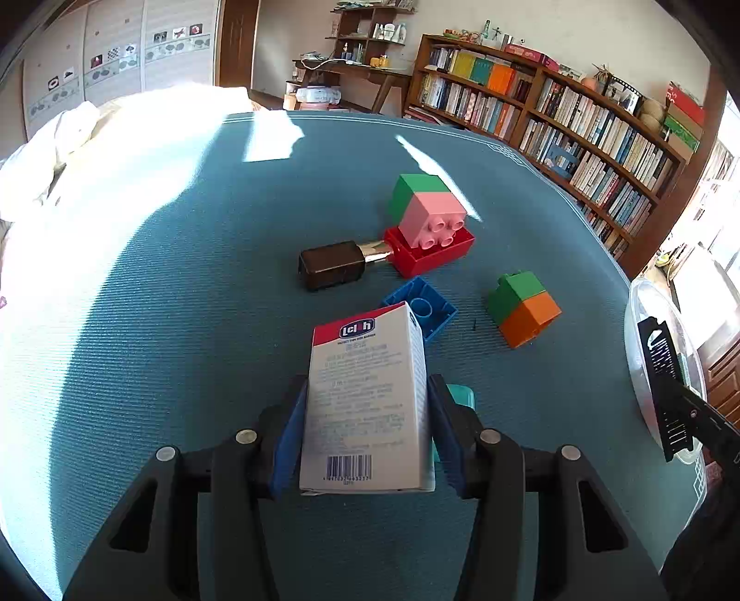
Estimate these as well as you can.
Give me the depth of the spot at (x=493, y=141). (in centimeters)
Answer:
48.7
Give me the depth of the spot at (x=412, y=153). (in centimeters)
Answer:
32.8
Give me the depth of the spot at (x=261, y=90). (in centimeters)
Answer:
321.3
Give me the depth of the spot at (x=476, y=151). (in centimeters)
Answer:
40.3
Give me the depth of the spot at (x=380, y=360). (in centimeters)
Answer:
10.3
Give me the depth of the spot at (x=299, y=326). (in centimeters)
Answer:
15.2
